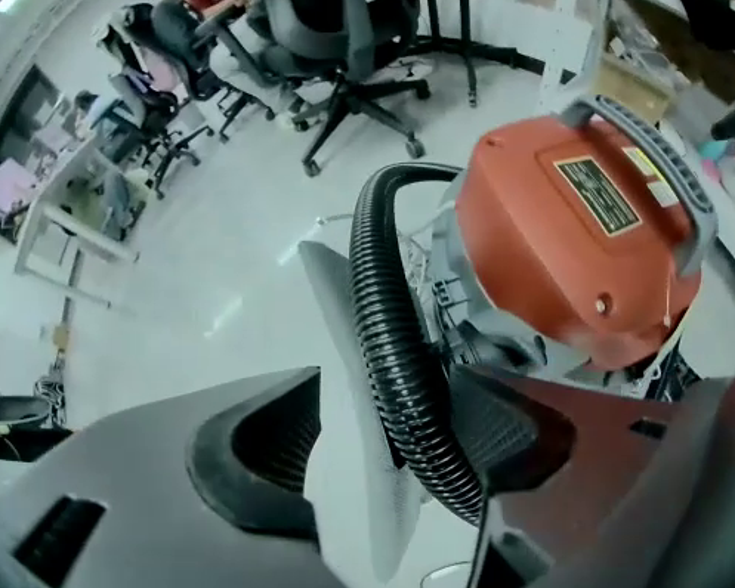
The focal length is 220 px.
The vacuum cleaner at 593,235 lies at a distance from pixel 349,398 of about 22.8 inches.
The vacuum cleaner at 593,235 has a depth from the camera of 3.5 inches.
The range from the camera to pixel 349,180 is 29.5 inches.
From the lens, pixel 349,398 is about 21.9 inches away.
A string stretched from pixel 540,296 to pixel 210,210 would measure 52.3 inches.
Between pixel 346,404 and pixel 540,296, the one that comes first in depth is pixel 540,296.
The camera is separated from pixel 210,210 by 38.7 inches.
